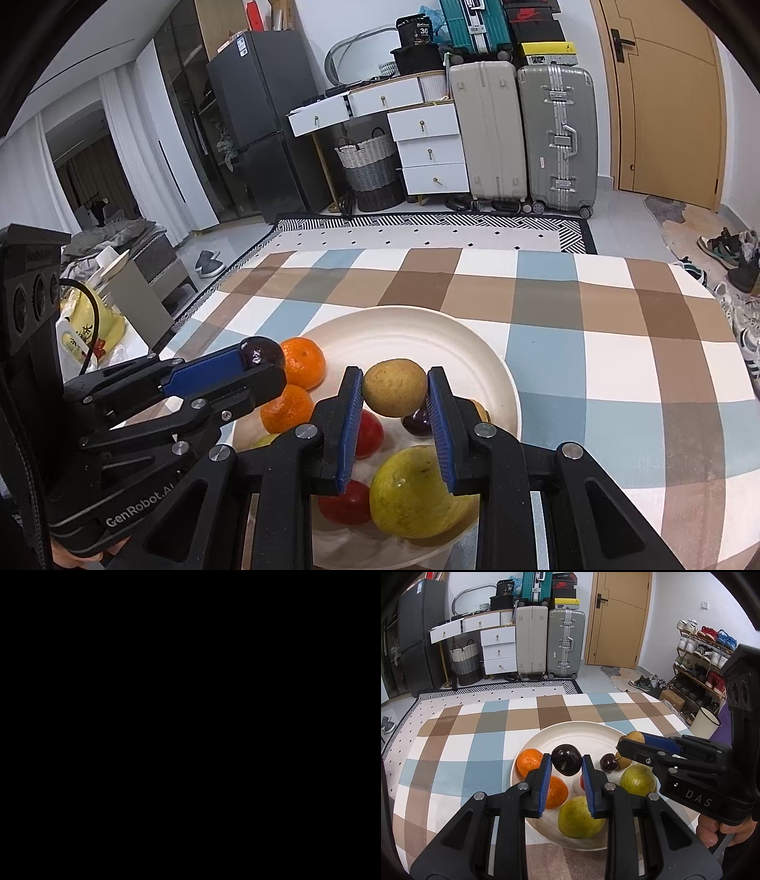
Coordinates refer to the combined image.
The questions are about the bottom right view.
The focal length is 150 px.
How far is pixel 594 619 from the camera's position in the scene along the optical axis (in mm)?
1751

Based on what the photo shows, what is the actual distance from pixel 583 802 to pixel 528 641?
5.186 ft

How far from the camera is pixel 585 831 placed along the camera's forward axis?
0.126 m

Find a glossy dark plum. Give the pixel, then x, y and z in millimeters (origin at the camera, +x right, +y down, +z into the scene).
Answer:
(566, 762), at (0, 38, 126)

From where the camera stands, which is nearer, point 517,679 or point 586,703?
point 586,703

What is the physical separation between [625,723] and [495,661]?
1.619 m

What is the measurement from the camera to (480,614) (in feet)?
3.397

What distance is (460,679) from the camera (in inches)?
58.67

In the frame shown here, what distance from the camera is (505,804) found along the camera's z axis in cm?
6.2

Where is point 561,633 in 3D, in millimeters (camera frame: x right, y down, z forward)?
(-45, -907, 1318)

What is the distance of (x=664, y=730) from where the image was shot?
0.346 metres

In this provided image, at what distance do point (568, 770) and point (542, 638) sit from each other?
1.538 metres

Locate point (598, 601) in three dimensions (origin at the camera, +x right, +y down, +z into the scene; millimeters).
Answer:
(471, -1742, 1554)

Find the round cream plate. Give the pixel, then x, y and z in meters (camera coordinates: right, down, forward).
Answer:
[547, 735], at (-0.036, 0.028, 0.271)

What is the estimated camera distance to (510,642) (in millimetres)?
1322

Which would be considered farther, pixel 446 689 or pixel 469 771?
pixel 446 689

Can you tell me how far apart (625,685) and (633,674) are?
60.0 centimetres

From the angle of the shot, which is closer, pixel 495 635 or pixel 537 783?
pixel 537 783

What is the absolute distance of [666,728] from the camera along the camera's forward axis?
1.161ft
